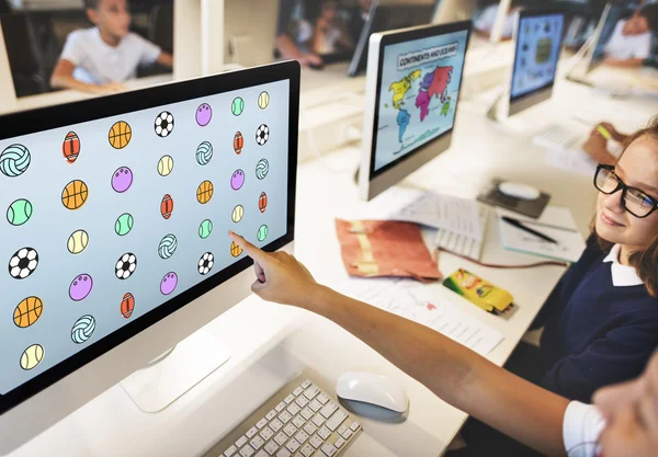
- the white computer mouse at x=372, y=390 real-world length: 0.1 meters
- the monitor stand at x=176, y=372 distance to camera: 1.1 meters
- farther from viewpoint the sheet of paper at x=426, y=310 vs the white keyboard at x=558, y=137: the white keyboard
- distance from camera to the background computer monitor at x=409, y=100: 1.4 meters
- nearer to lens (the pen at x=528, y=229 / the white computer mouse at x=372, y=390): the white computer mouse
